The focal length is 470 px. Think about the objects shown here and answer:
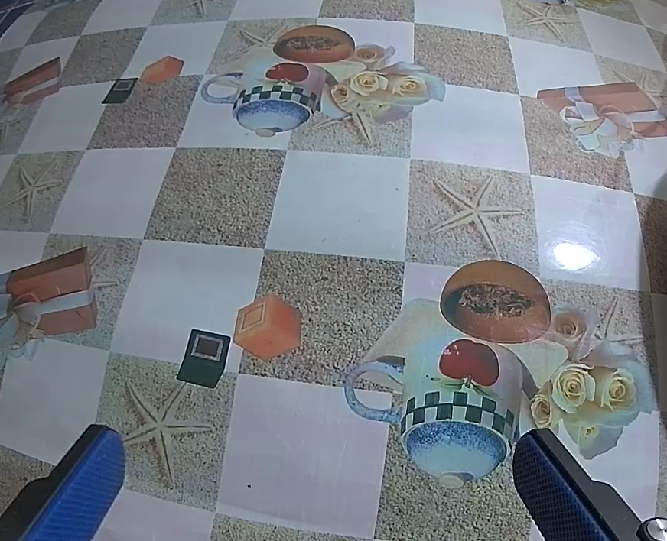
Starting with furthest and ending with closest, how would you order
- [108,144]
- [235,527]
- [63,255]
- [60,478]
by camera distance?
[108,144]
[63,255]
[235,527]
[60,478]

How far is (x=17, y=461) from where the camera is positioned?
7.21 inches

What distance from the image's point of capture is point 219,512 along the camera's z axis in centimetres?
17.3

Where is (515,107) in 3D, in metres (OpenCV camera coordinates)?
(0.109, -0.098, 0.256)

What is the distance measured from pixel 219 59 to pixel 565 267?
24.8cm

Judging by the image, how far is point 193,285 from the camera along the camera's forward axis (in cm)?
21.8

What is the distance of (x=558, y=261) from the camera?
21.4 cm

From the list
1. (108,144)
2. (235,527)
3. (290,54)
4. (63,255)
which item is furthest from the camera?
(290,54)

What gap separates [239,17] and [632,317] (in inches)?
12.53

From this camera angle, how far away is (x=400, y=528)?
16.8cm

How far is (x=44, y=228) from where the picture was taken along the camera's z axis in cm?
24.0

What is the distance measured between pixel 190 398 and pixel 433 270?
0.408ft

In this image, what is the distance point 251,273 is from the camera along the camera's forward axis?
21.9 centimetres

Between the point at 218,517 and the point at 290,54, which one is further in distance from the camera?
the point at 290,54

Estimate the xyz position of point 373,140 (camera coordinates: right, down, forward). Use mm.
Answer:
(22, -71, 250)

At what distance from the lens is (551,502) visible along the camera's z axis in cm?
8.5

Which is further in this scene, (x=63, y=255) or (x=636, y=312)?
(x=63, y=255)

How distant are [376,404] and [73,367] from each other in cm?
14.7

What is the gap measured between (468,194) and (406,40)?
0.127 meters

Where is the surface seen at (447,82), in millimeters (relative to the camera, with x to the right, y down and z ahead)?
(70, -116, 266)

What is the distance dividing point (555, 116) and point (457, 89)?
6.3 centimetres

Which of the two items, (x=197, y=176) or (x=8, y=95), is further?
(x=8, y=95)

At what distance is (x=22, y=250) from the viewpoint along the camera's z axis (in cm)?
23.5
